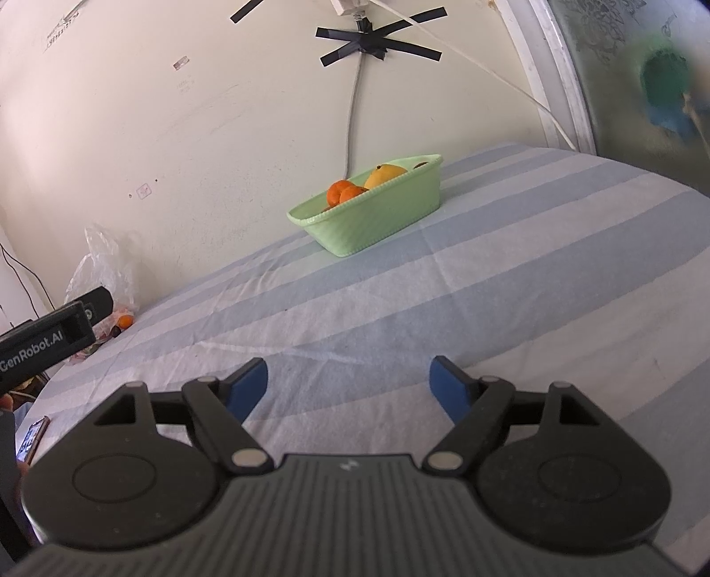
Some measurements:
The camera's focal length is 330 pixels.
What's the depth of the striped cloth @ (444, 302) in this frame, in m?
The striped cloth @ (444, 302) sits about 0.201 m away.
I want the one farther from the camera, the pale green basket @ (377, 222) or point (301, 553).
The pale green basket @ (377, 222) lies farther out.
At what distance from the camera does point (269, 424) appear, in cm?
The depth is 17.5 cm.
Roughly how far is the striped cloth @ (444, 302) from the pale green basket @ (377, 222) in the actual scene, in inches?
It comes to 5.7 in.
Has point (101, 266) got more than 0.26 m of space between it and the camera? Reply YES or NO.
YES
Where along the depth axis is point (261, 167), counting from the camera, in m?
Roughly 0.536 m from the viewpoint.
